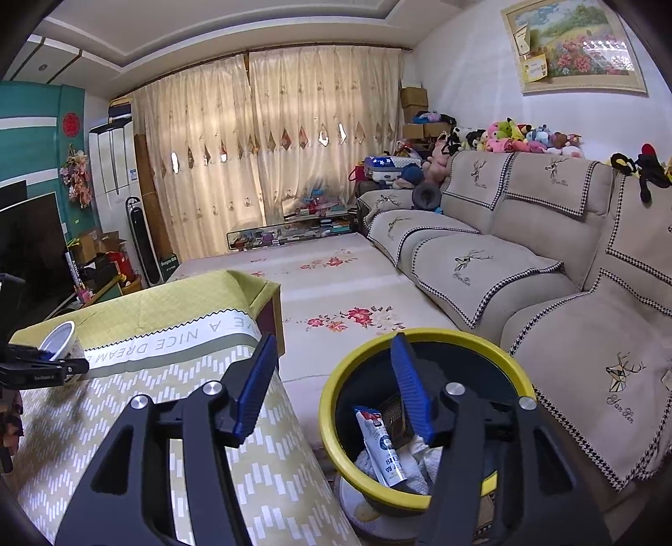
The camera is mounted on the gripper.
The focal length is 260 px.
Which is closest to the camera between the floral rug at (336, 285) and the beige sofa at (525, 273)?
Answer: When the floral rug at (336, 285) and the beige sofa at (525, 273) are compared by distance to the camera, the closer is the beige sofa.
